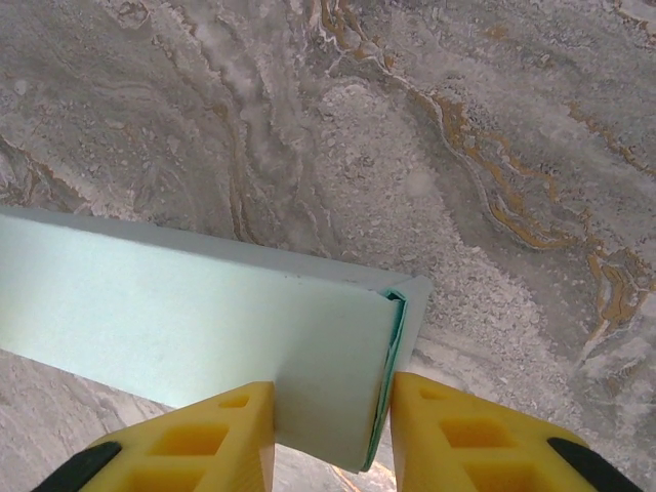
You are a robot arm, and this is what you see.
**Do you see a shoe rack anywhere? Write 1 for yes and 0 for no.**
0

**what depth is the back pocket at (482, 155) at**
I can't spot any back pocket.

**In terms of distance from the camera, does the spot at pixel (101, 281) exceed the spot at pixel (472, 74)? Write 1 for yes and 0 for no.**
0

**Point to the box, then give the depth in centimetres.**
(185, 318), 10.2 cm

